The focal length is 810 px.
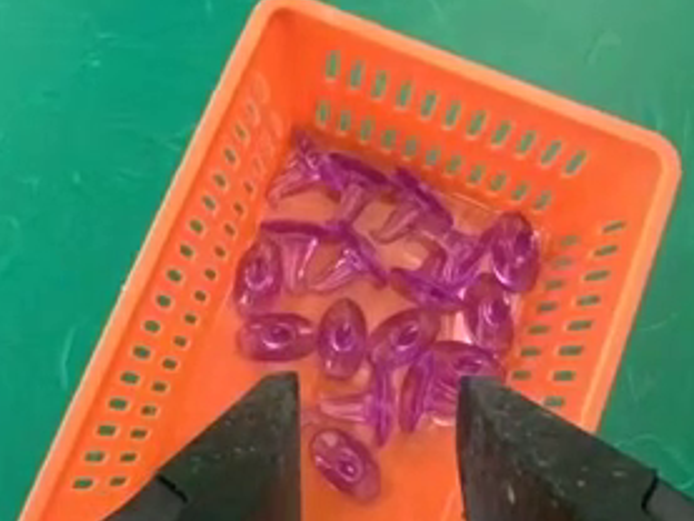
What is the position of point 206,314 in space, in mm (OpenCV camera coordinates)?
(-42, 16, 238)

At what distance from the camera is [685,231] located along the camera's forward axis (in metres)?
0.260

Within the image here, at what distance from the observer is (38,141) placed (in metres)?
0.253

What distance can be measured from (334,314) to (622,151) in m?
0.092

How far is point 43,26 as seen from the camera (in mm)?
260

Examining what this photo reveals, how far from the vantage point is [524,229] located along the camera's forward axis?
253 mm

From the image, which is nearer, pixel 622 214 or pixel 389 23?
pixel 622 214

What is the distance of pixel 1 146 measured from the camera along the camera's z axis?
25.2 cm

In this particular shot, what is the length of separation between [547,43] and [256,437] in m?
0.219

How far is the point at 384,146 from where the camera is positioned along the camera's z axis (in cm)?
24.6

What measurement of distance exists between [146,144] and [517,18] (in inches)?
5.03

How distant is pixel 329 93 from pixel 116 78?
7.5 centimetres

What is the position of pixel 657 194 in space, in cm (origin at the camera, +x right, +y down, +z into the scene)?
(7.5, -1.6, 20.1)

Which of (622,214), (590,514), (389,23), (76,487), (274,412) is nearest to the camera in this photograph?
(590,514)

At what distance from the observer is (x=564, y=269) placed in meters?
0.236

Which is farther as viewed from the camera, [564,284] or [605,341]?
[564,284]

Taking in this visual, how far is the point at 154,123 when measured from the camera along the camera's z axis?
256 mm
